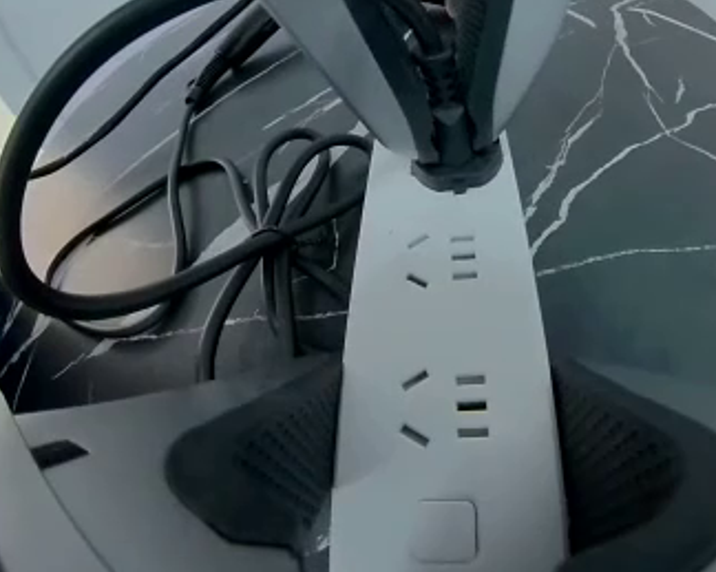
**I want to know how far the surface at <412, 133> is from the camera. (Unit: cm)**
Close to 9.0 centimetres.

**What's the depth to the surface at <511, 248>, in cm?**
It's 9.2 centimetres away.

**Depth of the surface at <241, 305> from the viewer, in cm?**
Looks like 15.2 centimetres.

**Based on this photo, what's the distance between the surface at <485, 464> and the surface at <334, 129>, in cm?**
Roughly 18.0 centimetres.

